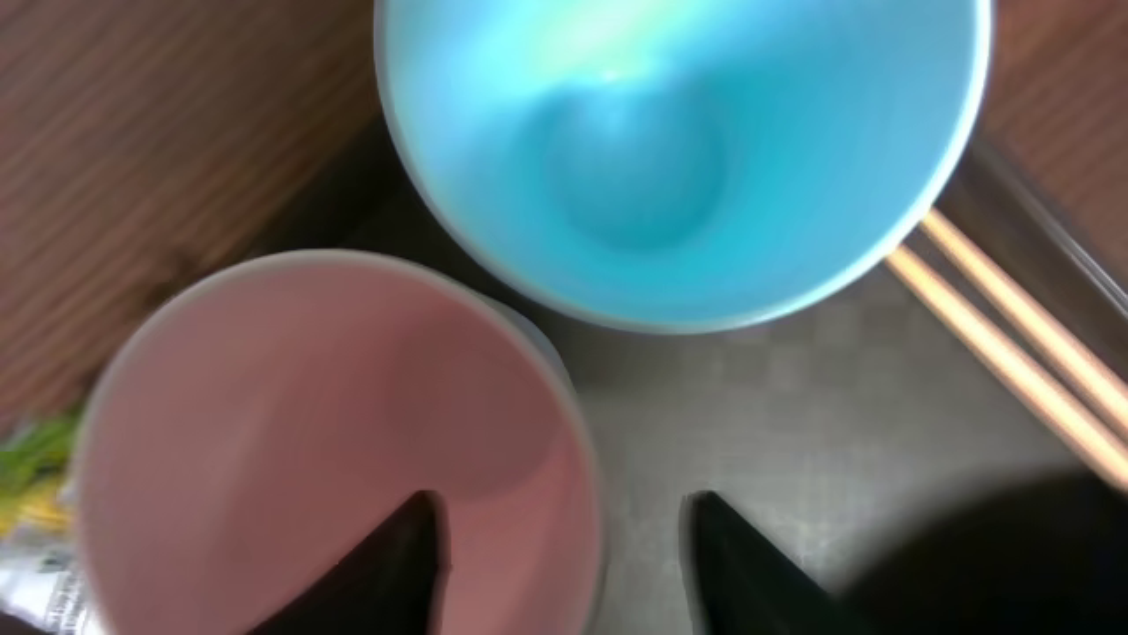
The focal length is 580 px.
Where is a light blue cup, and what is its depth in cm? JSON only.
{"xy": [679, 161], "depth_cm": 15.3}
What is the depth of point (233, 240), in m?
0.166
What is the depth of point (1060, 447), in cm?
15.2
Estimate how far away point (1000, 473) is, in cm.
15.4
